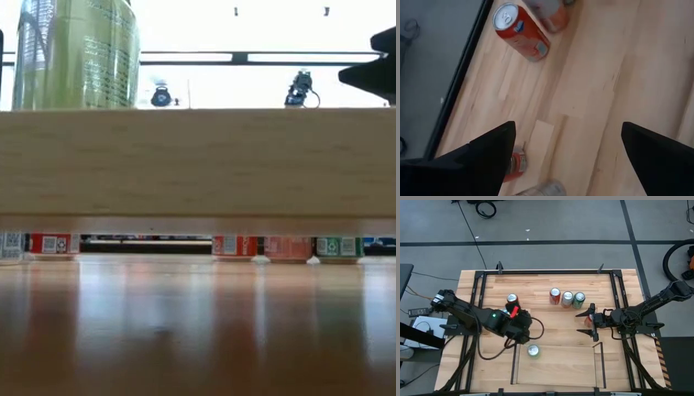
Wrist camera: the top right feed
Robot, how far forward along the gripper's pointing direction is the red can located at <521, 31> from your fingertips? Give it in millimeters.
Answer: 224 mm
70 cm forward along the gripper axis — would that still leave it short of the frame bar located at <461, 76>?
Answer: no
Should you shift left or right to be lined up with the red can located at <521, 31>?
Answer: left
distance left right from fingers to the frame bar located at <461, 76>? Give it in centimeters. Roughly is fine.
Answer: left: 26 cm
